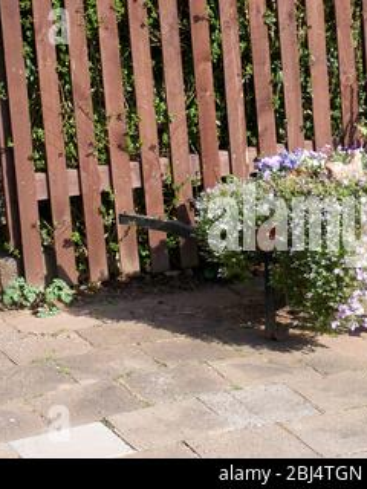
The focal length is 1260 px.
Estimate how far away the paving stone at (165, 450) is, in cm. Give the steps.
Endpoints: (125, 455), (198, 455)
Actual size ≈ 30.0 cm
Size in pixels = 198 − 125 = 73 px
Distance from the camera = focal length × actual size ÷ size in pixels = 1260 × 30.0 ÷ 73 = 517.8 cm
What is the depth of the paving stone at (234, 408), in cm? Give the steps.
Endpoints: (198, 398), (263, 422)
Actual size ≈ 30.8 cm
Size in pixels = √((263 − 198)² + (422 − 398)²) = 69 px
Distance from the camera = focal length × actual size ÷ size in pixels = 1260 × 30.8 ÷ 69 = 562.4 cm
